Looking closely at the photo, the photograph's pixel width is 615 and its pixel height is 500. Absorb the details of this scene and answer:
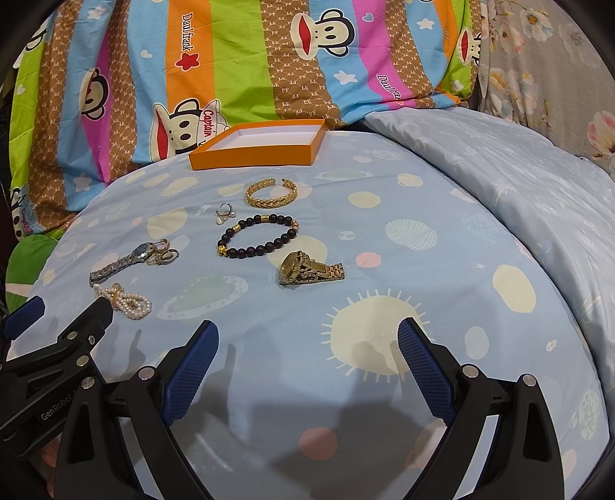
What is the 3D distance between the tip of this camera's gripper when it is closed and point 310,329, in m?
0.015

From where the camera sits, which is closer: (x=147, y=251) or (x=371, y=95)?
(x=147, y=251)

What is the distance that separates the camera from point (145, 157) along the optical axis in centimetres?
46.5

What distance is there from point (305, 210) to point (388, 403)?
0.620 feet

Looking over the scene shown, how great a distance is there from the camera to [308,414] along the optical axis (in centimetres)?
10.6

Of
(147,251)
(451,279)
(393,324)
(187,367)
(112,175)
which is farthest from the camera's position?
(112,175)

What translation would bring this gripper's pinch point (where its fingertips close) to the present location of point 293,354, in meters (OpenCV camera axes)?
(-0.010, 0.019, 0.002)

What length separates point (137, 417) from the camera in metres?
0.043

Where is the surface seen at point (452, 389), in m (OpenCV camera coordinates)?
(0.048, 0.044, 0.061)

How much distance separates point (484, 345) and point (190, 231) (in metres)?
0.276

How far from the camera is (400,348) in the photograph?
0.110m

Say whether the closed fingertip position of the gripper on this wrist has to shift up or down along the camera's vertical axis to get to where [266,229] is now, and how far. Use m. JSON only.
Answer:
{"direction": "up", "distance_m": 0.064}

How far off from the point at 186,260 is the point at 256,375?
0.409 feet

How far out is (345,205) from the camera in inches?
9.48

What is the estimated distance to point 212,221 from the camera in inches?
9.24

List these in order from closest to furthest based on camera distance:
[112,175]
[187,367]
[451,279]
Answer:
1. [187,367]
2. [451,279]
3. [112,175]

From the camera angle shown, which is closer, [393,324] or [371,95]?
[393,324]

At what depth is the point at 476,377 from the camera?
61 millimetres

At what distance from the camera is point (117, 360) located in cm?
12.2

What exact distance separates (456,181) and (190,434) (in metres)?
0.395

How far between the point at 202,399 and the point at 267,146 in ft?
1.031

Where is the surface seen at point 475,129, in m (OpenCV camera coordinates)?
(0.417, -0.324, 0.423)

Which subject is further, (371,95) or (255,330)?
(371,95)

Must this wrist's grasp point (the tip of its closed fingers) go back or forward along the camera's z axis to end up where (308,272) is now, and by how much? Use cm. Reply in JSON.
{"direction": "forward", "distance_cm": 3.5}

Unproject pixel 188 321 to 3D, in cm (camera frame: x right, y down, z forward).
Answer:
(-8.4, 4.4, 14.8)

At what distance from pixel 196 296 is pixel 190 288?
0.011m

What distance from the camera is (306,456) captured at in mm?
89
